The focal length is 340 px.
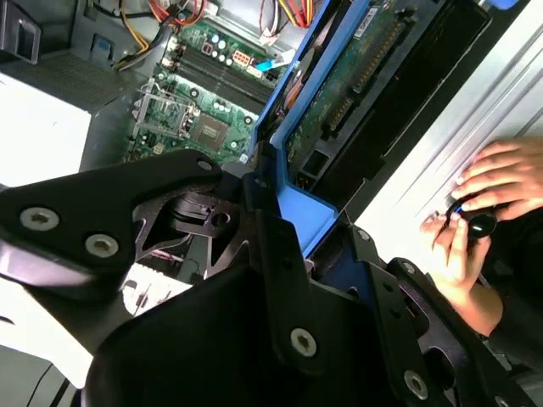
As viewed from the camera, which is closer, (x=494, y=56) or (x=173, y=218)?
(x=173, y=218)

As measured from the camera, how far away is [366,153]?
12.9 centimetres

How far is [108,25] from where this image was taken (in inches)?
15.31

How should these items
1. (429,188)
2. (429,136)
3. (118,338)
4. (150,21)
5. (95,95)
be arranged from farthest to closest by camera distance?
(429,188) > (429,136) > (150,21) > (95,95) > (118,338)

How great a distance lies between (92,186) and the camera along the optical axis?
7.9 centimetres

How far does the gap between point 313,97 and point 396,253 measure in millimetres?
475

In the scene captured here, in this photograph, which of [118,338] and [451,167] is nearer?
[118,338]

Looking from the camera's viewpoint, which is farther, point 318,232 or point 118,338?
point 318,232

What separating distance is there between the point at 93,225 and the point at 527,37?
20.02 inches

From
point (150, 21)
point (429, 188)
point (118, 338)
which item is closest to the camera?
point (118, 338)

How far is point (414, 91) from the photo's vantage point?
0.380 ft

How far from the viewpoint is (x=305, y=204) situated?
12.9 cm

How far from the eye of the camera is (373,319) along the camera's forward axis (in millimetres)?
84

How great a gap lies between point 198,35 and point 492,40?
0.964 ft

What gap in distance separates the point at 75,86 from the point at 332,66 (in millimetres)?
282

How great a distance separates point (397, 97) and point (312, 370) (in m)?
0.096

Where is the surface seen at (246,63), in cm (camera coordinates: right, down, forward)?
(-2.8, -16.2, 39.0)

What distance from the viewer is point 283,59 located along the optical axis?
0.348m

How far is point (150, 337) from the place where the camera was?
5.9cm

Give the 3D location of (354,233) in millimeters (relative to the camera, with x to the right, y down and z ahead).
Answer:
(31, 12, 126)

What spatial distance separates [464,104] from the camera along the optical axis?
0.434 m

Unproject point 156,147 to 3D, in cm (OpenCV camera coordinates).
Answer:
(-15.2, -7.2, 44.7)

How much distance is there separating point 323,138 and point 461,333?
8.0 cm
